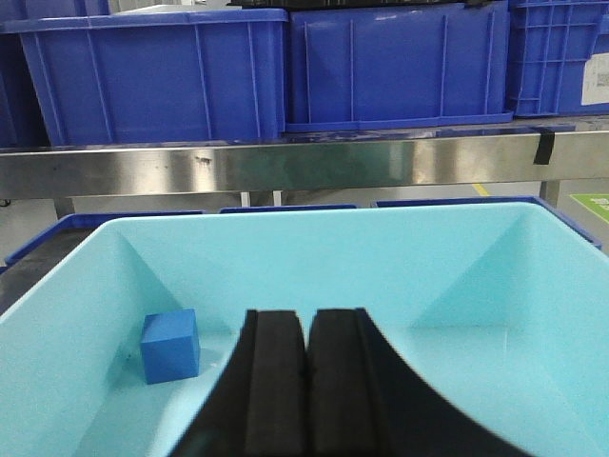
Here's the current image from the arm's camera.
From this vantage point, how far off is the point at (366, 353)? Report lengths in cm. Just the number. 9.0
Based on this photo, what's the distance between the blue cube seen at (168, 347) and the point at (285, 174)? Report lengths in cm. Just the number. 29.3
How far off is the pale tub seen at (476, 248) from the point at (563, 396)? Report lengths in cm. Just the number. 11.0
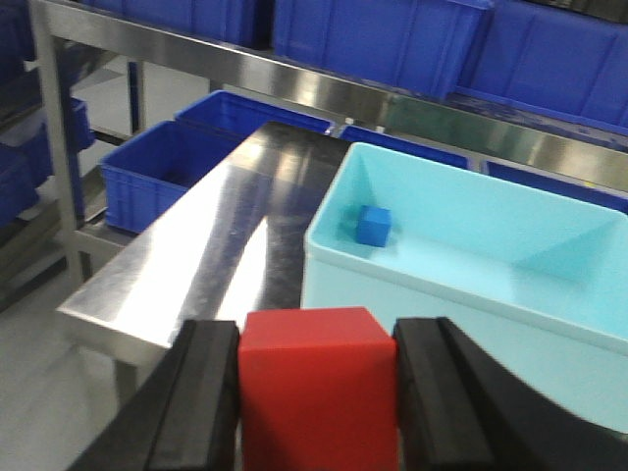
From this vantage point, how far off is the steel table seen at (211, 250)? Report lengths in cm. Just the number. 52.0
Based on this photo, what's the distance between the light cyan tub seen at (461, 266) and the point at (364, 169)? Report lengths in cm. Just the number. 16.3
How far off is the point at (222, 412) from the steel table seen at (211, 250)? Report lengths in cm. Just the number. 44.7
